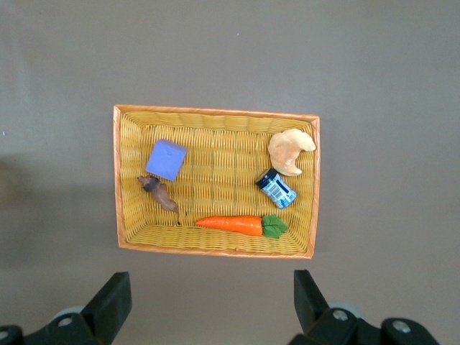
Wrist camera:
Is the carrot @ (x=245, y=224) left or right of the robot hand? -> right
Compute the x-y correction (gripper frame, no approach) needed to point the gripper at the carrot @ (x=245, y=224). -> right 4.4 cm / down 9.6 cm
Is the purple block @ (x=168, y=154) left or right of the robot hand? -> left
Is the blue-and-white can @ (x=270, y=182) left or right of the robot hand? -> right
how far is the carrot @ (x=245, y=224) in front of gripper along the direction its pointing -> 41.2 cm
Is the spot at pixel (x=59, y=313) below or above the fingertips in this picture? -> below
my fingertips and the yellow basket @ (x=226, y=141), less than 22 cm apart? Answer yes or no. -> no
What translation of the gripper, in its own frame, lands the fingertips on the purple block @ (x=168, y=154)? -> left 10.7 cm / up 5.2 cm / forward 38.0 cm
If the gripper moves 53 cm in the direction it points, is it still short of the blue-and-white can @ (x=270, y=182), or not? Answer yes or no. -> no
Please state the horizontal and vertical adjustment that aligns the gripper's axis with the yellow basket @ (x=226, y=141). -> right 0.3 cm / up 7.7 cm
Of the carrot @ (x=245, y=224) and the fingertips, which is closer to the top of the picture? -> the carrot @ (x=245, y=224)
